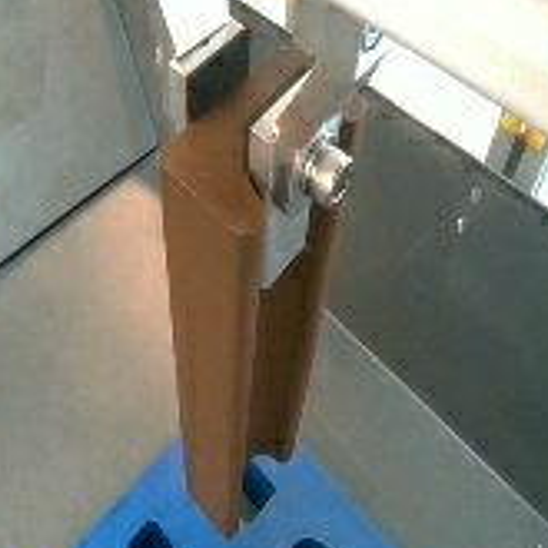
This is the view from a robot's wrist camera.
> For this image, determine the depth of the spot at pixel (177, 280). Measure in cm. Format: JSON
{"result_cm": 14.8}
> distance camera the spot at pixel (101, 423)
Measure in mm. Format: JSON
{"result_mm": 408}
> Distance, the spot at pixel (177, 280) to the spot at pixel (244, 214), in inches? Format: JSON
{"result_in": 1.3}
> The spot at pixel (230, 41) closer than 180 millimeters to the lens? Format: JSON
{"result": true}
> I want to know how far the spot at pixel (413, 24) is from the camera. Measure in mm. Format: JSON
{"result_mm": 83}
